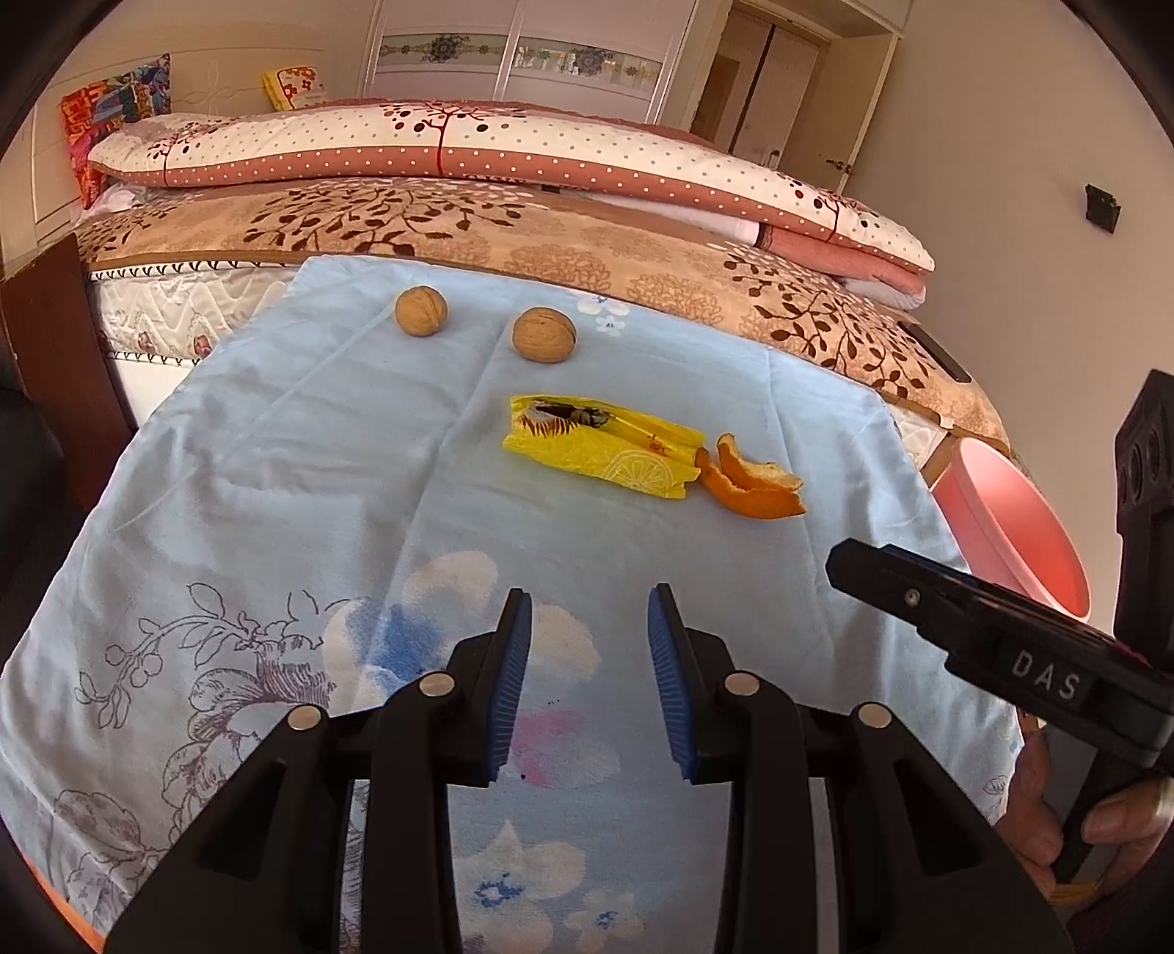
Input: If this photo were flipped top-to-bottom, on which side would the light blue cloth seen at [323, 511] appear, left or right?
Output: left
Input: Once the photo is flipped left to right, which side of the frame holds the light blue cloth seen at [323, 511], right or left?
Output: right
